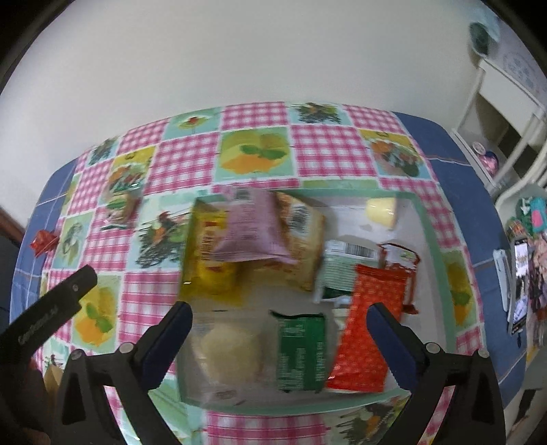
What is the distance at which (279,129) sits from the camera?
0.327m

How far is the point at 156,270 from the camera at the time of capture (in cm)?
23.4

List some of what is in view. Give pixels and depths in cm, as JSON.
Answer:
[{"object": "tray", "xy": [431, 241], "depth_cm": 21.4}]

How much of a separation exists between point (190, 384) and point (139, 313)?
0.352 feet

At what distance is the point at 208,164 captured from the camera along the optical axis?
300 millimetres

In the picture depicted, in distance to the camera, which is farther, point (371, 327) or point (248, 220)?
point (248, 220)

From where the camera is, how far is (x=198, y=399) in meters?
0.157

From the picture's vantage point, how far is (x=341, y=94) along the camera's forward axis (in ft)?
1.165

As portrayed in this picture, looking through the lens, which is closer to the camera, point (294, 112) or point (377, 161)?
point (377, 161)

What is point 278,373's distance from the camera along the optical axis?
0.517ft

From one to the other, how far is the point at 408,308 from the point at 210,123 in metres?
0.426

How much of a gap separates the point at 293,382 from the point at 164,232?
238 mm

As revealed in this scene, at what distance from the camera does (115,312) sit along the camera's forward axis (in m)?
0.208

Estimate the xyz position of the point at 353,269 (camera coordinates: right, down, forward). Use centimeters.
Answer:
(7.5, 2.8, 19.6)

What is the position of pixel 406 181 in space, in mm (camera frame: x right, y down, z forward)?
(207, -95, 282)

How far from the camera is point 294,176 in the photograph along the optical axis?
0.286 metres

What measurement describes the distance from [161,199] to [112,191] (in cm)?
13.3

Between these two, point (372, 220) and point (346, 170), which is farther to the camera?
point (346, 170)
